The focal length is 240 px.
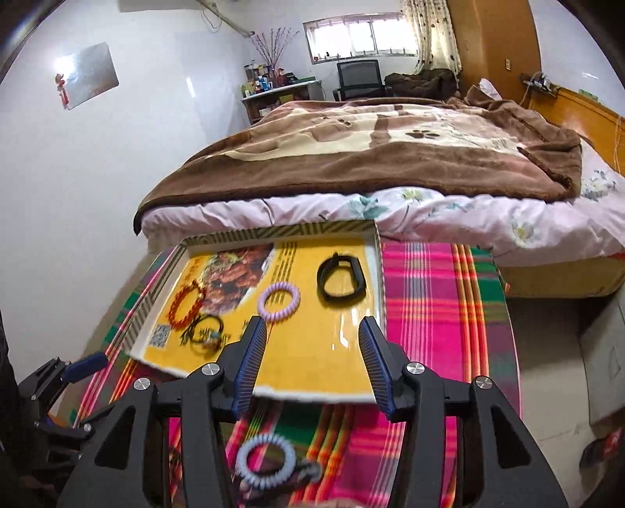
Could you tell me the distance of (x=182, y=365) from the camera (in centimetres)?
24.3

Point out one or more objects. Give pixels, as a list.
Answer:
- pale blue coil hair tie (268, 459)

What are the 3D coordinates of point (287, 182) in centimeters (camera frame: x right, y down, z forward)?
(-6.1, -20.6, 59.8)

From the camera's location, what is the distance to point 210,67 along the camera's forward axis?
4.879 feet

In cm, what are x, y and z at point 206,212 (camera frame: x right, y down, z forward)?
(-28.8, -13.6, 60.9)

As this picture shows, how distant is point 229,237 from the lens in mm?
373

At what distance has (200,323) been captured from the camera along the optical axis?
0.28m

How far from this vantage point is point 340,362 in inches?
8.55

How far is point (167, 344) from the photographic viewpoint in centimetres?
26.9

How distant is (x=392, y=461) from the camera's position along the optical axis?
5.48 inches

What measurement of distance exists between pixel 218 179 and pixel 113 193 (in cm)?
92.1

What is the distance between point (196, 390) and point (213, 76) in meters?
2.42

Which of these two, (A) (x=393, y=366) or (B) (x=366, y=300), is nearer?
(A) (x=393, y=366)

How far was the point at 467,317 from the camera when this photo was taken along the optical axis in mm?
216

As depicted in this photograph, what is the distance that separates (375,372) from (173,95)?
79.53 inches

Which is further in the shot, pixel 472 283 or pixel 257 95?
pixel 257 95

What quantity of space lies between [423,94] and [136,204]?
2.34 meters

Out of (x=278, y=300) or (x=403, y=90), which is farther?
(x=403, y=90)
